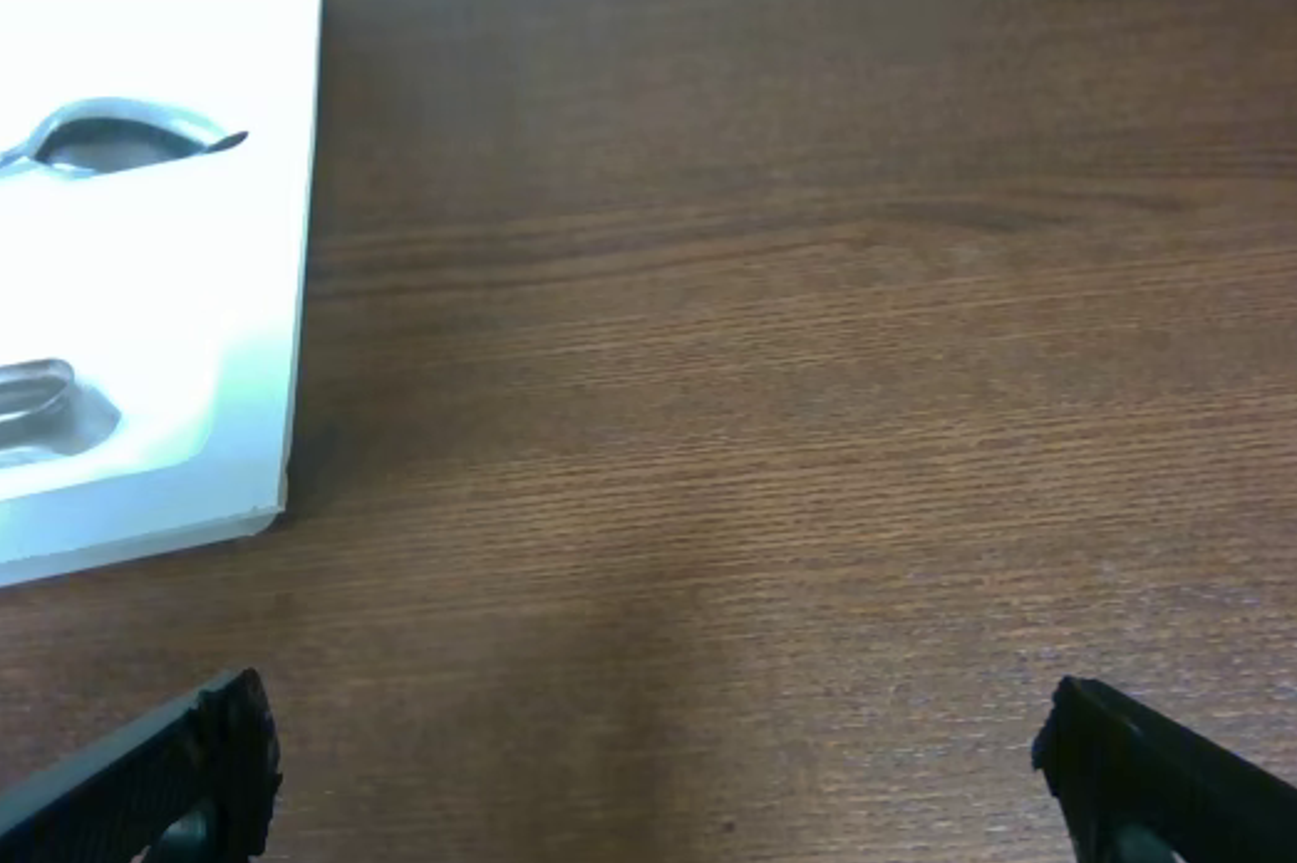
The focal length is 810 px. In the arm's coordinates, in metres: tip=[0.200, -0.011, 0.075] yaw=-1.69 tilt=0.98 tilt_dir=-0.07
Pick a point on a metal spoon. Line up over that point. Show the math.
Metal spoon: pixel (100, 137)
Spot straight below the gripper: (689, 806)
Error right in the image ≈ -0.201 m
Error up in the image ≈ 0.208 m
Image right, in the arm's axes = (cos(yaw), sin(yaw)) = (cos(-1.69), sin(-1.69)) = (-0.119, -0.993)
Image up, in the arm's axes = (-sin(yaw), cos(yaw)) = (0.993, -0.119)
Move = error right × image right + error up × image up = -0.201 × (-0.119, -0.993) + 0.208 × (0.993, -0.119) = (0.230, 0.175) m
Target = tip + move = (0.200, -0.011) + (0.230, 0.175) = (0.430, 0.164) m
Distance to move = √(0.230² + 0.175²) = 0.289 m
Already lined up (within 0.02 m)? 0.289 ≥ 0.02, so no
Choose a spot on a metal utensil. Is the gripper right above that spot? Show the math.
Metal utensil: pixel (11, 407)
Spot straight below the gripper: (689, 806)
Error right in the image ≈ -0.181 m
Error up in the image ≈ 0.094 m
Image right, in the arm's axes = (cos(yaw), sin(yaw)) = (cos(-1.69), sin(-1.69)) = (-0.119, -0.993)
Image up, in the arm's axes = (-sin(yaw), cos(yaw)) = (0.993, -0.119)
Move = error right × image right + error up × image up = -0.181 × (-0.119, -0.993) + 0.094 × (0.993, -0.119) = (0.115, 0.169) m
Target = tip + move = (0.200, -0.011) + (0.115, 0.169) = (0.315, 0.158) m
Distance to move = √(0.115² + 0.169²) = 0.204 m
Lined up (within 0.02 m)? 0.204 ≥ 0.02, so no
